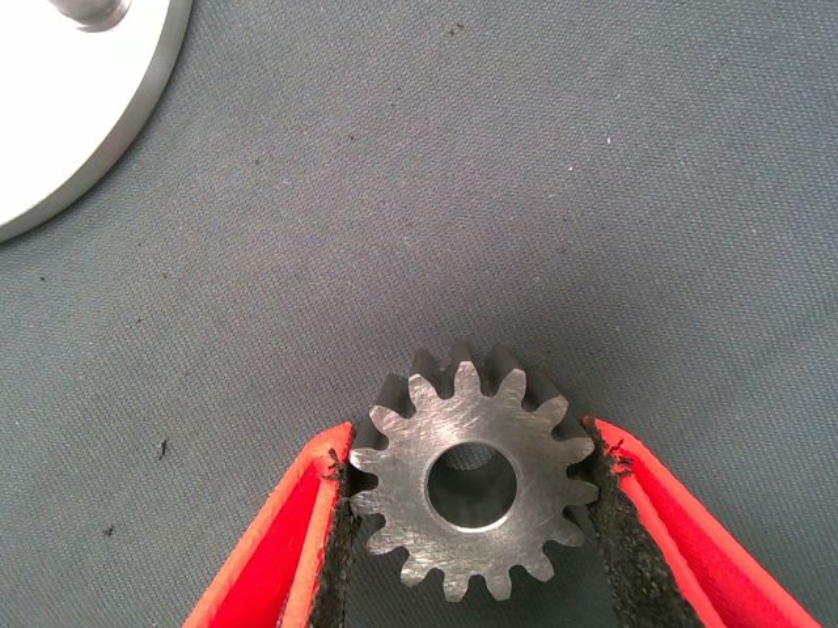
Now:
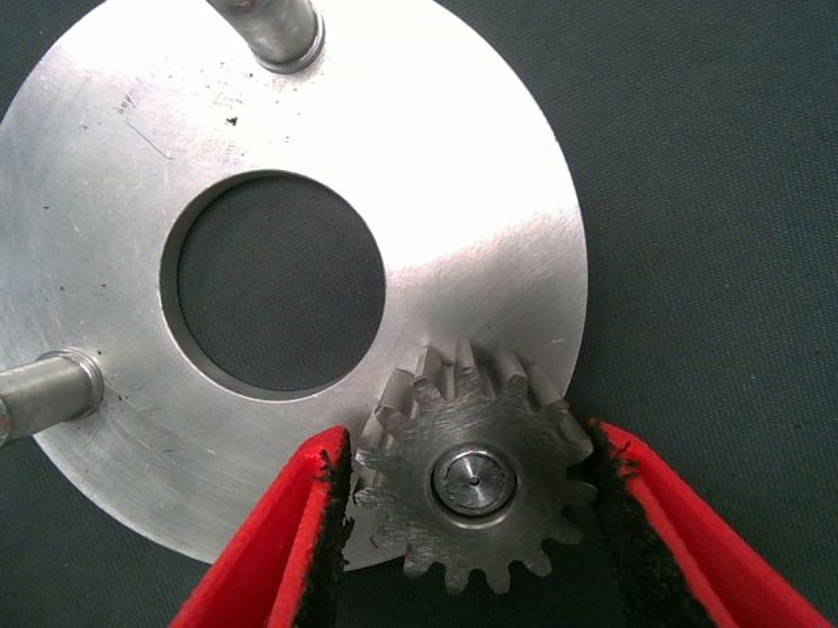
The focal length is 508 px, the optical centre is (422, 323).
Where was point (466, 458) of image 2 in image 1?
moved
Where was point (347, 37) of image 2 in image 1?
out of view
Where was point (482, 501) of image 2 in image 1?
moved
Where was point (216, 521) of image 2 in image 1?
out of view
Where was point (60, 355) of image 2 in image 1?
out of view
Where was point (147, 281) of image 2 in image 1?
out of view
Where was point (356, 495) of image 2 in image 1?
on the gripper
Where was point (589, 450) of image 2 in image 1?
on the gripper
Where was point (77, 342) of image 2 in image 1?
out of view
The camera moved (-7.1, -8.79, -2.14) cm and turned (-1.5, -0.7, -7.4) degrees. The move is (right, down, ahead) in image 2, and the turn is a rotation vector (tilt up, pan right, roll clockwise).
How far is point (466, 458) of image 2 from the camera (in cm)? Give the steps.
In image 1: it moved, so can't triangulate
Depth ≈ 8.3 cm
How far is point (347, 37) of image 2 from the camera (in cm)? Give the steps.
In image 1: out of view, so can't triangulate
Depth ≈ 10.3 cm
